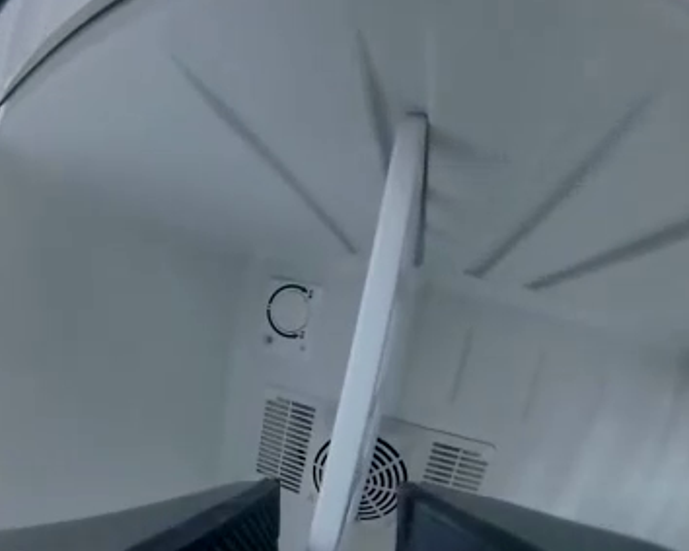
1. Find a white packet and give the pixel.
Not visible
2. Locate a fan vent with one point.
(382, 481)
3. The surface at (135, 452) or the surface at (545, 472): which one is nearer the camera?
surface at (135, 452)
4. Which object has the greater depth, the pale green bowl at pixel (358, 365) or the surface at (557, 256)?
Pale green bowl not visible
5. I want to know how far the surface at (487, 296) is from the camera. Use centimeters. Leave out the unit.
21
6. Where in the image do you see a shelf, and how far from the camera (in centimeters)?
(366, 351), 6 cm
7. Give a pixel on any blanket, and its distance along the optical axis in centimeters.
Not in this picture
